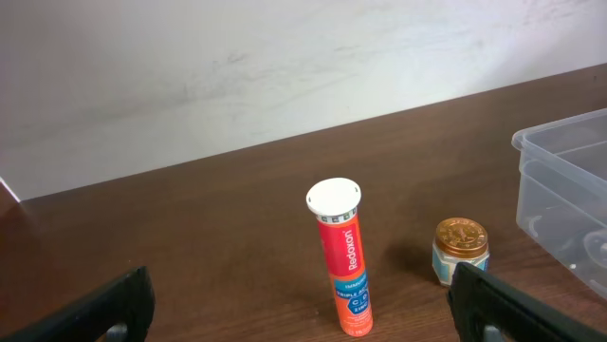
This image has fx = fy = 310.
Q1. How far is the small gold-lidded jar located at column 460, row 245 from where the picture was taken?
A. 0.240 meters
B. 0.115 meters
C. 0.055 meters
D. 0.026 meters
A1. A. 0.240 meters

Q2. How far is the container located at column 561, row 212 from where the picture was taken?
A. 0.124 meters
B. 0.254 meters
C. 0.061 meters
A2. B. 0.254 meters

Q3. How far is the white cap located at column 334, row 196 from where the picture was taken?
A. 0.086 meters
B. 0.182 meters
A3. B. 0.182 meters

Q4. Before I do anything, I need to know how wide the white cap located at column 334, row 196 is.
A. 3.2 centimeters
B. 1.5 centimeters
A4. A. 3.2 centimeters

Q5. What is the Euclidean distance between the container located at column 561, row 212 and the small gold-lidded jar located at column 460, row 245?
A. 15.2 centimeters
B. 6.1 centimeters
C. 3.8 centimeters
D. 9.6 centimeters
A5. D. 9.6 centimeters

